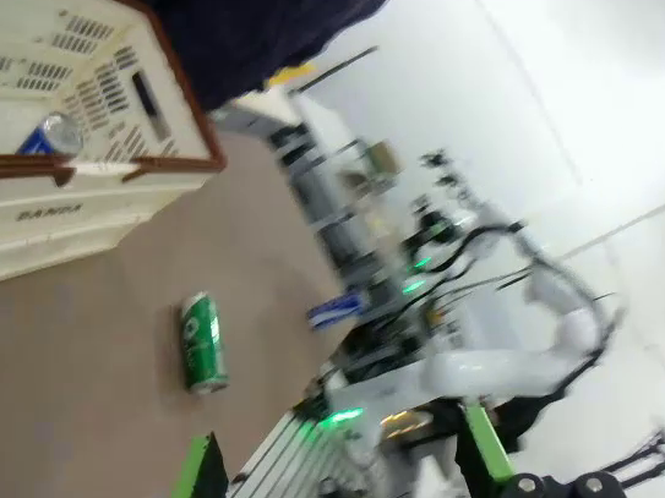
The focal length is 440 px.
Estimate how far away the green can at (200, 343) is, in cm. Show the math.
Physical size ≈ 14.6 cm
Endpoints: (194, 296), (208, 393)
Apparent size = √((208 − 194)² + (393 − 296)²) = 98 px
Depth = focal length × physical size ÷ apparent size = 440 × 14.6 ÷ 98 = 65.6 cm
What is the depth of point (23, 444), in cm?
34.5
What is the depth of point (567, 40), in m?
2.65
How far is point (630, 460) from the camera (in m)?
0.62
